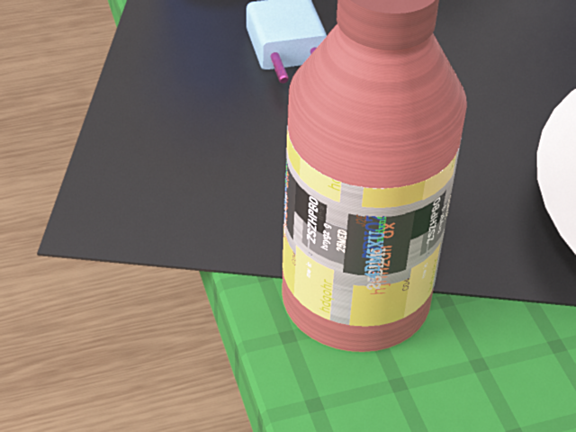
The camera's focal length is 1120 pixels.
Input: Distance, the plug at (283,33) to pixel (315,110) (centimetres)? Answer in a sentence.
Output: A straight line from the plug at (283,33) to pixel (315,110) would be 17.9 centimeters long.
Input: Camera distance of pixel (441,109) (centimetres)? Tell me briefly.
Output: The camera sees pixel (441,109) at a depth of 34.5 centimeters.
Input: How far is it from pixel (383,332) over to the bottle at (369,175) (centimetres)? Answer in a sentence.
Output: Between pixel (383,332) and the bottle at (369,175), the distance is 8.0 centimeters.
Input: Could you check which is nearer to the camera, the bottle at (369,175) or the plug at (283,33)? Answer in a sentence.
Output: In the comparison between the bottle at (369,175) and the plug at (283,33), the closer to the camera is the bottle.
